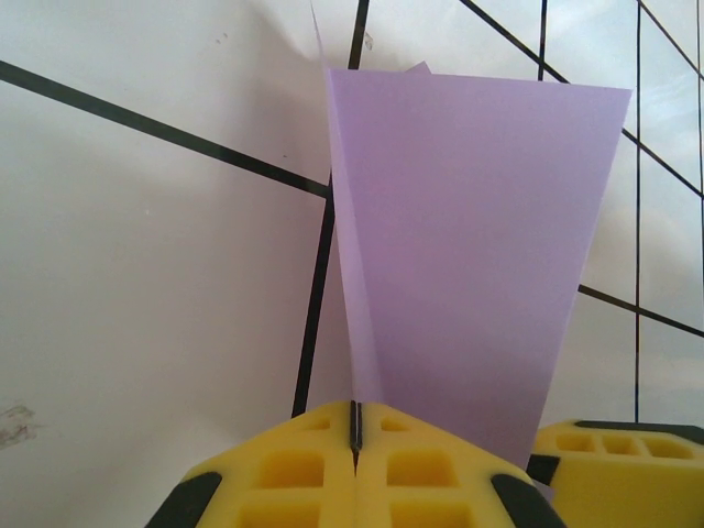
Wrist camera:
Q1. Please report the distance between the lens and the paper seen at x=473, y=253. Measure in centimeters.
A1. 13.0 cm

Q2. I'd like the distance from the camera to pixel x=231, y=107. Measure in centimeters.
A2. 11.4 cm

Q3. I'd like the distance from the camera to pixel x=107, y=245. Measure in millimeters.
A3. 95 mm

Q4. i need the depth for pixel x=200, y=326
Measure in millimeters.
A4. 105 mm

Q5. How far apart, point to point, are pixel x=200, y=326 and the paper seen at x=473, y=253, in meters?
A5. 0.079 m

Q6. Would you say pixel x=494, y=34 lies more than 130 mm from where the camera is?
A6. yes

